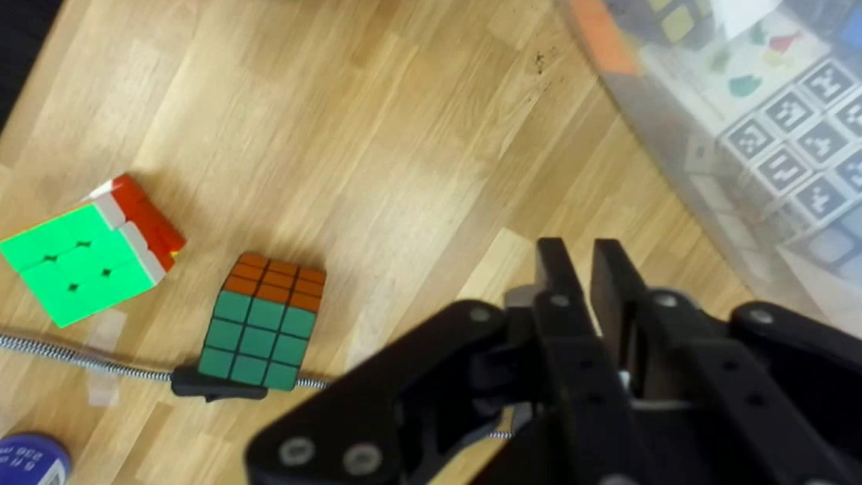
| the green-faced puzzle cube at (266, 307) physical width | 5.4 cm. |
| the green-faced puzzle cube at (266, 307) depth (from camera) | 32.1 cm. |
